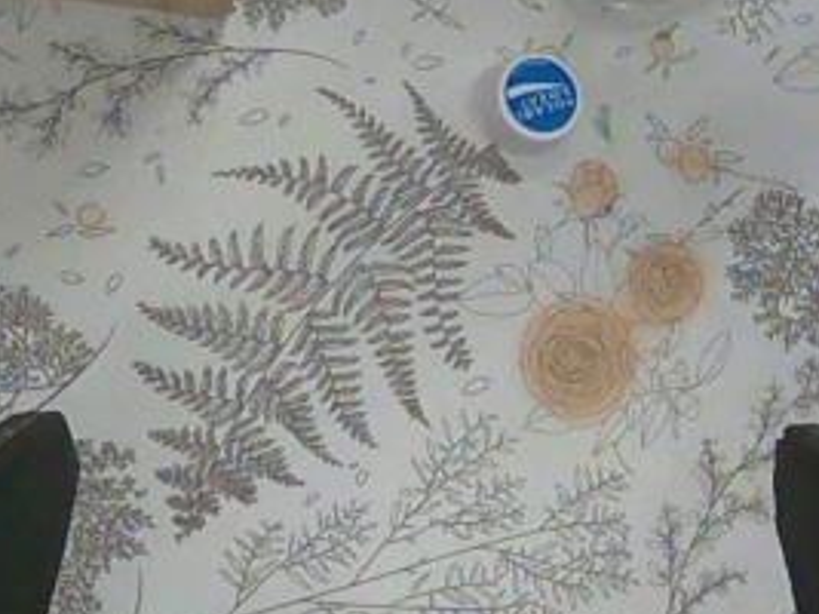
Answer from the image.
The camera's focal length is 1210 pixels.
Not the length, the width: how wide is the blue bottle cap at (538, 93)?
1 in
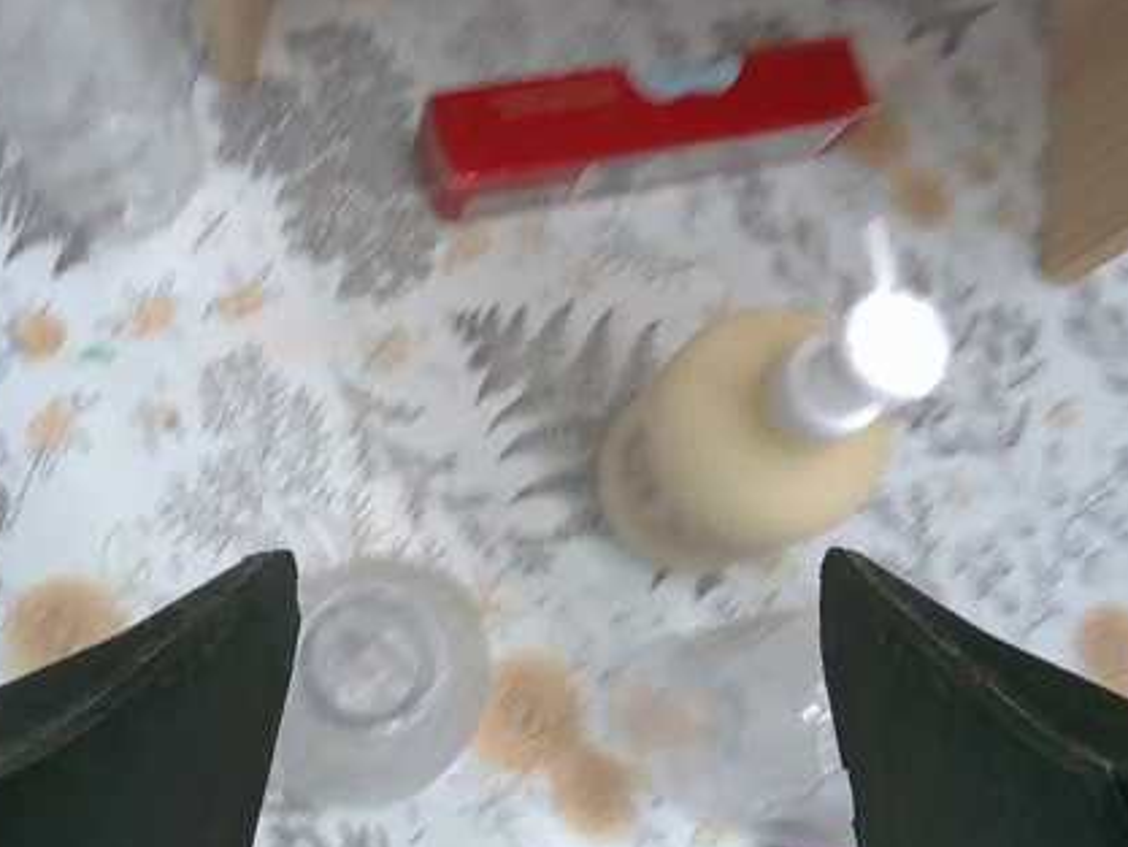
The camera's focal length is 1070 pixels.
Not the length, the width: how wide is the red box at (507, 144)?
2 in
